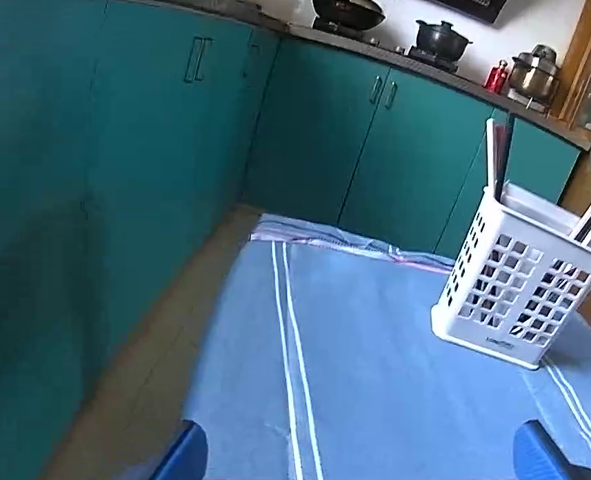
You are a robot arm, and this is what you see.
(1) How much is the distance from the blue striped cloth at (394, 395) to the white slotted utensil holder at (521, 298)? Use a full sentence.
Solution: Measured in 3D, the distance from the blue striped cloth at (394, 395) to the white slotted utensil holder at (521, 298) is 16.9 cm.
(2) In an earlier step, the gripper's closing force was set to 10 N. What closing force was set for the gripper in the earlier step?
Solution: 10 N
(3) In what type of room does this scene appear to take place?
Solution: A kitchen
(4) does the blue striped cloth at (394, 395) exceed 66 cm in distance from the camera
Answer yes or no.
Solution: no
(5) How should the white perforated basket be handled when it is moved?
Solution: Keep it upright to avoid spilling its contents
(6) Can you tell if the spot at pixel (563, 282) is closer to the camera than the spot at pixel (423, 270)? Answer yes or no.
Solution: yes
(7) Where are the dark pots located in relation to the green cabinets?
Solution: The dark pots are on the stove above the green cabinets.
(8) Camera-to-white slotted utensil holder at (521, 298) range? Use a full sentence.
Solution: The distance between the lens and the white slotted utensil holder at (521, 298) is 37.8 cm.
